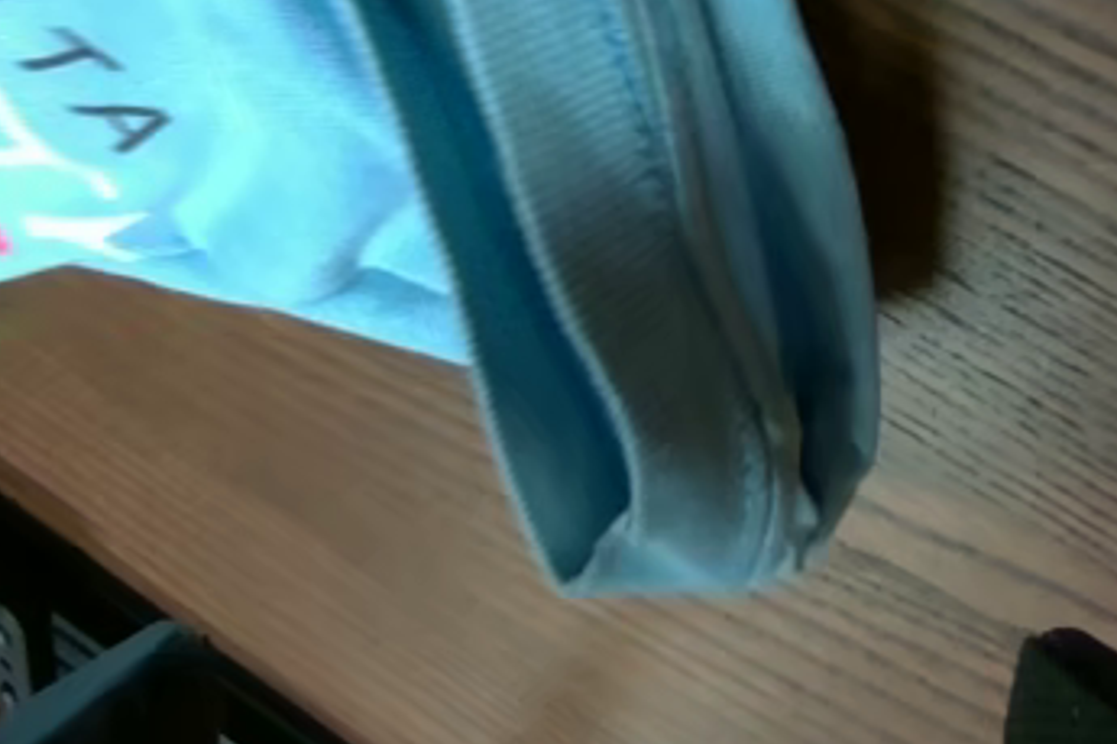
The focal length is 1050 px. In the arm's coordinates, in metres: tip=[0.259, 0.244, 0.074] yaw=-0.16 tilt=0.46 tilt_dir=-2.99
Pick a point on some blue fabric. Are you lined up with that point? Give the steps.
Blue fabric: at (244, 11)
Where the gripper would land: (764, 410)
Gap right in the image ≈ -0.069 m
Gap up in the image ≈ 0.040 m
Image right, in the arm's axes = (cos(yaw), sin(yaw)) = (cos(-0.16), sin(-0.16)) = (0.987, -0.159)
Image up, in the arm's axes = (-sin(yaw), cos(yaw)) = (0.159, 0.987)
Move = gap right × image right + gap up × image up = -0.069 × (0.987, -0.159) + 0.040 × (0.159, 0.987) = (-0.062, 0.050) m
Target = tip + move = (0.259, 0.244) + (-0.062, 0.050) = (0.197, 0.294) m
Distance to move = √((-0.062)² + 0.050²) = 0.080 m
Lined up (within 0.02 m)? 0.080 ≥ 0.02, so no
